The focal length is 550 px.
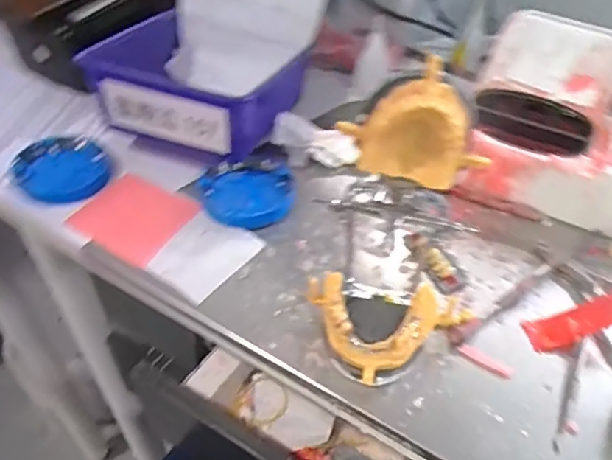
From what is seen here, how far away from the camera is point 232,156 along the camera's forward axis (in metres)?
0.489

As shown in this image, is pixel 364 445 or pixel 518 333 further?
pixel 364 445

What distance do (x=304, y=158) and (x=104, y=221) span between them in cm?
18.3

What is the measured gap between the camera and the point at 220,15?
0.605m

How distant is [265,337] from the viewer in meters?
0.386

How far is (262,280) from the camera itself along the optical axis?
0.419 metres

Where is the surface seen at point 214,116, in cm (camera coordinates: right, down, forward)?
(-7.2, -8.9, 46.1)

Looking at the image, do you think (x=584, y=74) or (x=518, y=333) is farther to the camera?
(x=584, y=74)

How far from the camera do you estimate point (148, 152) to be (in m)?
0.544

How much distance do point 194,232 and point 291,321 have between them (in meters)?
0.112

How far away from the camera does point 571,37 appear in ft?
1.911

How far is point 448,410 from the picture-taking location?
1.136 ft

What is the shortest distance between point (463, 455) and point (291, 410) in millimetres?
215

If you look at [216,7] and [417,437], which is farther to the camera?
[216,7]

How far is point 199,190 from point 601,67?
41.7cm

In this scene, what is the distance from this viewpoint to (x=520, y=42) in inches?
23.40

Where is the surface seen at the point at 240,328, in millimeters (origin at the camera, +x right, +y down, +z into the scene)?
(-47, 72, 394)

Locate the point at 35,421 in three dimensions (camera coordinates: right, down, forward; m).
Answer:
(-0.601, 0.429, 1.221)

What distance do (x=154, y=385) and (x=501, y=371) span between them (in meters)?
0.587

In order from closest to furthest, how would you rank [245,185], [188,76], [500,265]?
[500,265], [245,185], [188,76]

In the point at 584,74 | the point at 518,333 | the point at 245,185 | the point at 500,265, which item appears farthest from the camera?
the point at 584,74

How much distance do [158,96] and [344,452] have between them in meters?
0.348

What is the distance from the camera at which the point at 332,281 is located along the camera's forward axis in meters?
0.370
